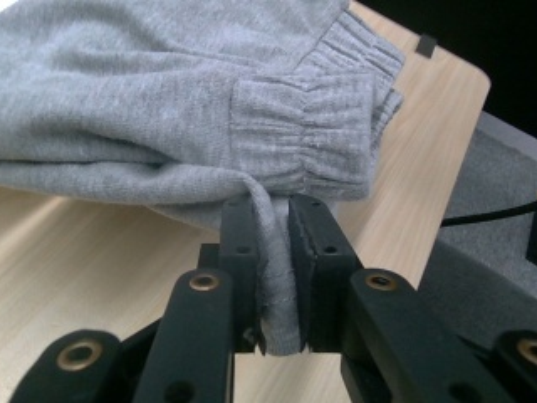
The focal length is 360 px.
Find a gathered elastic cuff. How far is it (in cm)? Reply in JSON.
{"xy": [299, 115], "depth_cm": 12.3}
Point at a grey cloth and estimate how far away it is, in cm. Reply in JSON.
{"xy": [168, 104], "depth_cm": 12.2}
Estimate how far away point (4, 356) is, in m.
0.191
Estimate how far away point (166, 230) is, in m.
0.247
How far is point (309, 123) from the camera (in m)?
0.123
